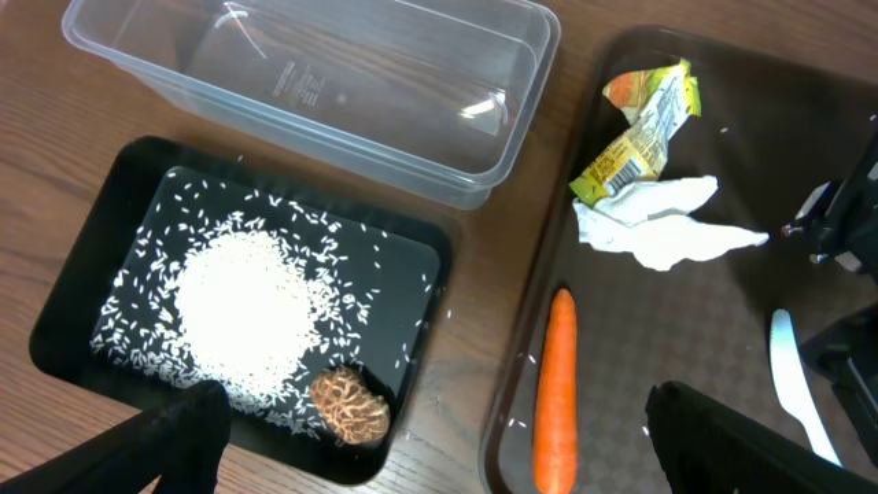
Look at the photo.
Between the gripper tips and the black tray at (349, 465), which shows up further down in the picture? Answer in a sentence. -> The black tray at (349, 465) is further down in the picture.
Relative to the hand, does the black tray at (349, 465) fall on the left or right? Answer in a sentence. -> The black tray at (349, 465) is positioned to the gripper's left.
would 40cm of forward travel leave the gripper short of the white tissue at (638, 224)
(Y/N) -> N.
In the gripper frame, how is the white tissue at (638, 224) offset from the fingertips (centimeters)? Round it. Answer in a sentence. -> In gripper coordinates, the offset from the fingertips to the white tissue at (638, 224) is 14cm to the right, 6cm down and 23cm forward.
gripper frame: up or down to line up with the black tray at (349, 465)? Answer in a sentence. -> In gripper coordinates, the vertical direction toward the black tray at (349, 465) is down.
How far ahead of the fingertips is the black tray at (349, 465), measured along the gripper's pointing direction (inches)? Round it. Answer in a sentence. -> The approach depth from the fingertips to the black tray at (349, 465) is about 6in.
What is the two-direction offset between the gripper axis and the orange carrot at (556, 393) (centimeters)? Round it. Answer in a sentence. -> To center the orange carrot at (556, 393) on the tool axis, the gripper moves 8cm to the right and 16cm down.
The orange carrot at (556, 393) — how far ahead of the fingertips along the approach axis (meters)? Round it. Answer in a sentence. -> To be level with the orange carrot at (556, 393), the gripper must still advance 0.17m.
